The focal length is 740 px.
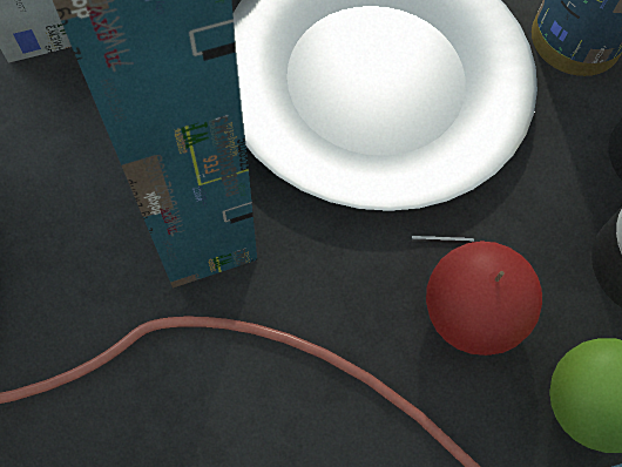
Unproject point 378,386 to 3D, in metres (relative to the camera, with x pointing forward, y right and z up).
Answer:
(0.436, 0.040, -0.091)

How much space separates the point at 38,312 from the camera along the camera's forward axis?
45.5 cm

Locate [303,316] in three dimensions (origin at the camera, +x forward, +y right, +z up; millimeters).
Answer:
(458, -5, -51)

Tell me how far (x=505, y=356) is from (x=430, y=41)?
0.777 ft

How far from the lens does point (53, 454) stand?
1.380ft

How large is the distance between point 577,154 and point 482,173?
0.079 m

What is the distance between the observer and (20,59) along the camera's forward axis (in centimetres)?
52.9

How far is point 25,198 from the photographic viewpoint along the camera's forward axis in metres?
0.486

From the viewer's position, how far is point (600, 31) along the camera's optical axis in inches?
19.51

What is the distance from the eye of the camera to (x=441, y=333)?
1.402ft

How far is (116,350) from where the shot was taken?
1.445 ft

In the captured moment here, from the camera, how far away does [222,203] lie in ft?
1.269
